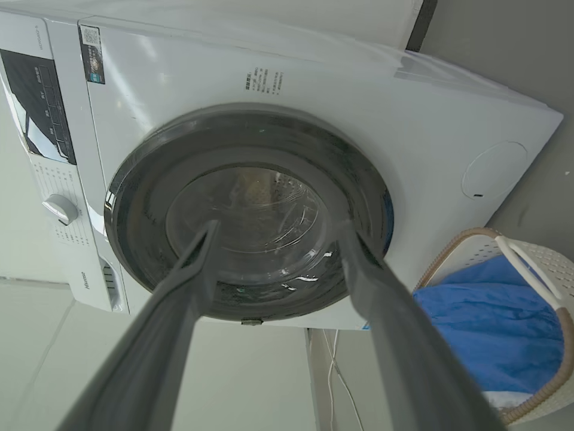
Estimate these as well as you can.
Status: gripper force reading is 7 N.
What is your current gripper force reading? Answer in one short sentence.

The gripper force reading is 7 N.

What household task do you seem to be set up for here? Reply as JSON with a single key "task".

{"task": "doing laundry"}

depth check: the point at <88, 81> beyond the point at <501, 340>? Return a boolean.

false

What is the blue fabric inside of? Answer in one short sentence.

The blue fabric is in a light-coloured basket with a brown rim.

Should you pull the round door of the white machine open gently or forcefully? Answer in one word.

Gently

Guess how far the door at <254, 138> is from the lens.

about 39.1 cm

